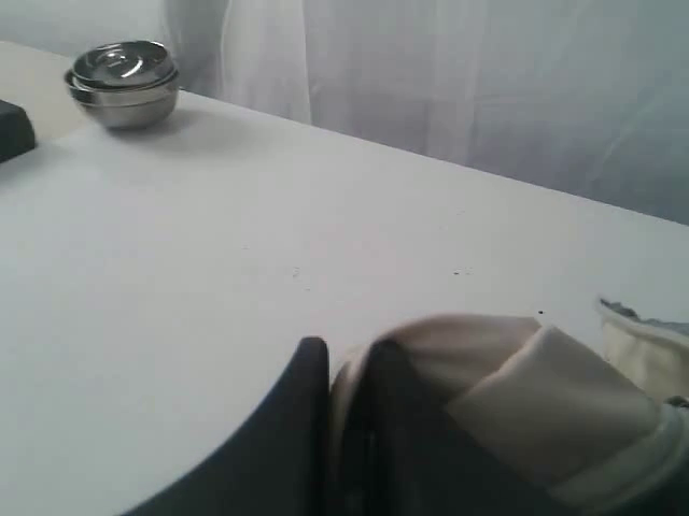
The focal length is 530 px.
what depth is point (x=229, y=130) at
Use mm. I'd estimate 591 millimeters.
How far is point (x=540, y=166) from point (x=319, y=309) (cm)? Looks like 32.5 centimeters.
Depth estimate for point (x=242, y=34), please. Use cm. It's 63.4 centimeters away.
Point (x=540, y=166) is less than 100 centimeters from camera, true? Yes.
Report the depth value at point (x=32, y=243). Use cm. I'd estimate 41.0 centimeters.
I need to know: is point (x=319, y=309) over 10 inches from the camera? Yes.
